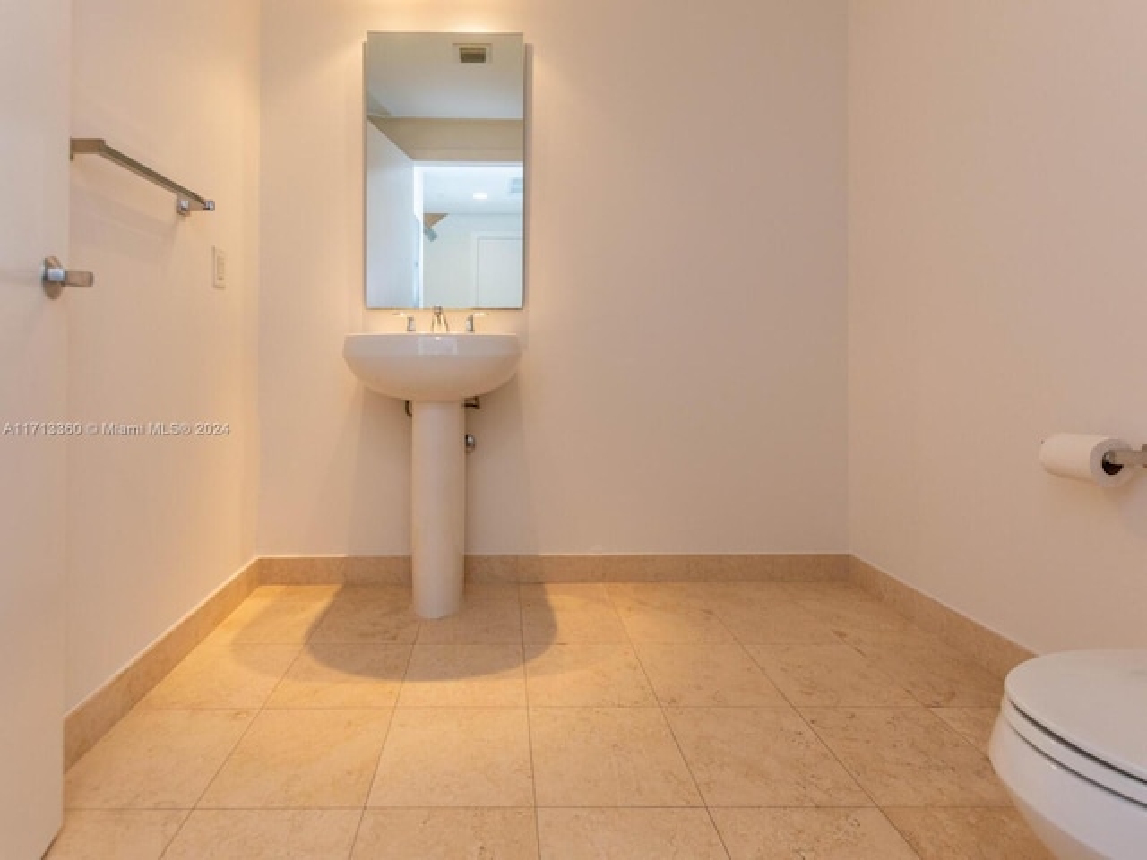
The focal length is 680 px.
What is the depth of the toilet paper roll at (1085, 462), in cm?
128.1
